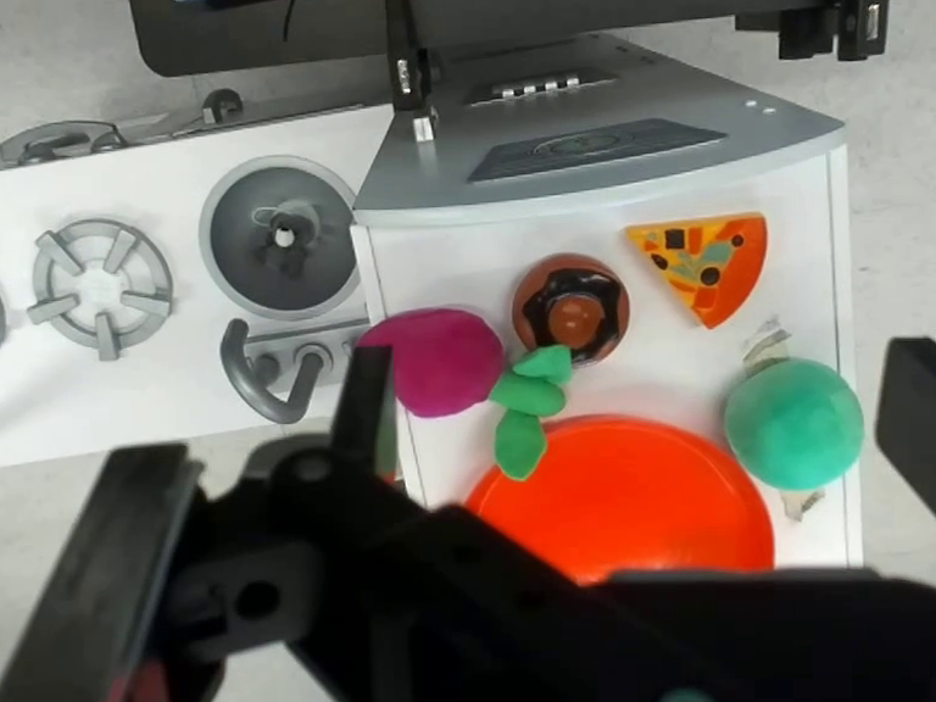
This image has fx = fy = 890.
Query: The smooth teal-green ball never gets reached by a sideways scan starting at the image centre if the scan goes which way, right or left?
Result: left
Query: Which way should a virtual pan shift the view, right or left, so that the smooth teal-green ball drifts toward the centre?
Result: right
